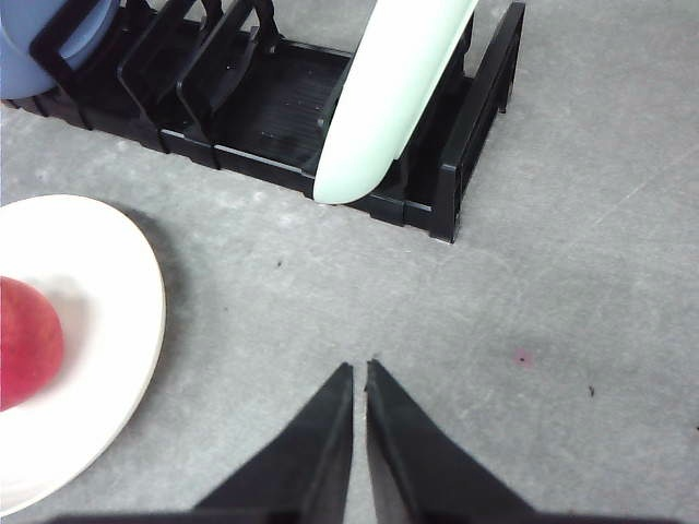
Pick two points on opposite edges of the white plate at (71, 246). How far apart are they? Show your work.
Real size ≈ 17.1 cm
Edges: (82, 198), (82, 469)
Size in pixels = 469 − 198 = 271 px
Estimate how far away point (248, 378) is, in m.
0.290
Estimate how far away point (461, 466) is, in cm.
7.7
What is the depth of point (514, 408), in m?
0.262
